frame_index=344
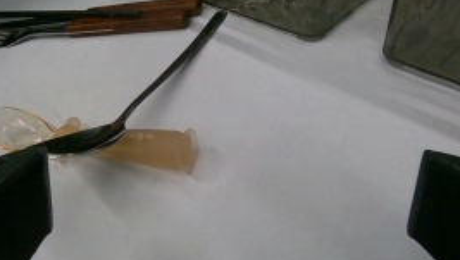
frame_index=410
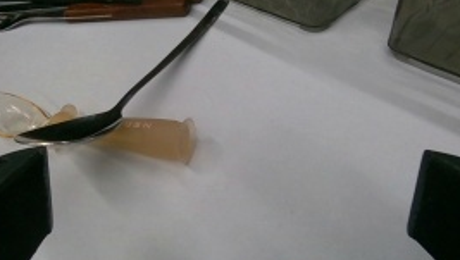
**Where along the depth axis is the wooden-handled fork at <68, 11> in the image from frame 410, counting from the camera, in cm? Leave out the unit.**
27.3

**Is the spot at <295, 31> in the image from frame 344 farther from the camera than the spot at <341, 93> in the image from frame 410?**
yes

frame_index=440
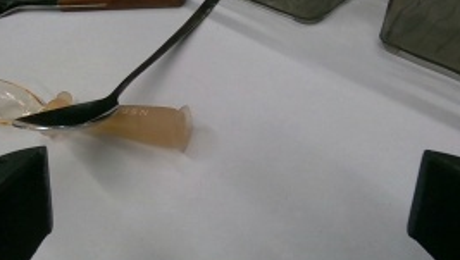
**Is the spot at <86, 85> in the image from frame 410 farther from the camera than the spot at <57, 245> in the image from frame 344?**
yes

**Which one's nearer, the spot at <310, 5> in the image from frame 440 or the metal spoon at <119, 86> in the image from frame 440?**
metal spoon at <119, 86> in the image from frame 440

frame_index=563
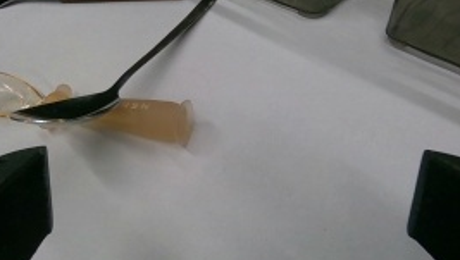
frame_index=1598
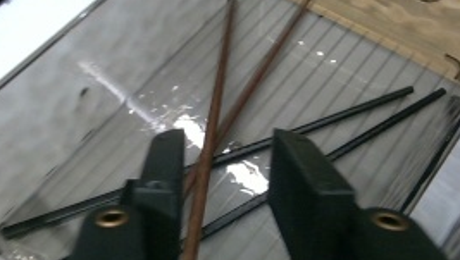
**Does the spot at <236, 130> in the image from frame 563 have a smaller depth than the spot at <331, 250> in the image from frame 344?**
no

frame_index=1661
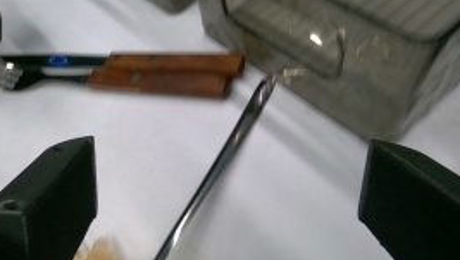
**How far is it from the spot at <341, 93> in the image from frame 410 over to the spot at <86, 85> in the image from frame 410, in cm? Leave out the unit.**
14.6

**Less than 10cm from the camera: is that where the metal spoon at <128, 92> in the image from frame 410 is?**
no

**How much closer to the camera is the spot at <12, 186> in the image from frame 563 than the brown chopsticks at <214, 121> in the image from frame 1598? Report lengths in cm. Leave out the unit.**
15.0

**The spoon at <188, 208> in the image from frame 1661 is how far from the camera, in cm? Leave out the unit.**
19.5

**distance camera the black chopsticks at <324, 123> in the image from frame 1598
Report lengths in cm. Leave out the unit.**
21.7

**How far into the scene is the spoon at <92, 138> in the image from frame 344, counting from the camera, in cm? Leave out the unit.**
16.1

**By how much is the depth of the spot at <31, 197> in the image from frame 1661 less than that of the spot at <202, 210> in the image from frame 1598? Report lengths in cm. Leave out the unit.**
12.7

